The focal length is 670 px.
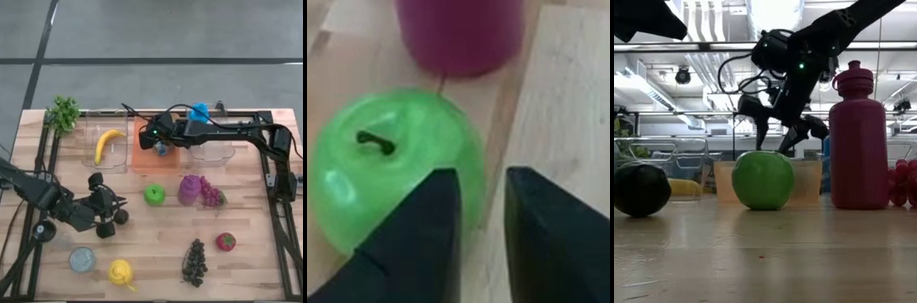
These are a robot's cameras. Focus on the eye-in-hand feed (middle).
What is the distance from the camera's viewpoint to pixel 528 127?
36.0 centimetres

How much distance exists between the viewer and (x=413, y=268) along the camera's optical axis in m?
0.07

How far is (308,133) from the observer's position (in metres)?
0.37

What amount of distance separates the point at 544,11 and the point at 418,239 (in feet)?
1.14

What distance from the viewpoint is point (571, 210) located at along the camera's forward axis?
0.296 feet

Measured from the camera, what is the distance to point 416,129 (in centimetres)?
28.2

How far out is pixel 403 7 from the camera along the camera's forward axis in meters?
0.35

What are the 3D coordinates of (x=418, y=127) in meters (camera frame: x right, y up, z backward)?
(-0.017, 0.010, -0.282)

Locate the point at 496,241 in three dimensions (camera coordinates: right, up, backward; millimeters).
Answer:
(17, -42, -325)

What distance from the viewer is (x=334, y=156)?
0.28 metres

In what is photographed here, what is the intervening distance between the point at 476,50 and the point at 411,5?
45 millimetres

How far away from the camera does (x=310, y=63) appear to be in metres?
0.40

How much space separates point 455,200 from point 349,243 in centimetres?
19.1

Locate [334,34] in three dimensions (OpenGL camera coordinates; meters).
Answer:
(-0.077, 0.073, -0.410)

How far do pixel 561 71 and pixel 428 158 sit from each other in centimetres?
13.6

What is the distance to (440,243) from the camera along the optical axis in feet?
0.26
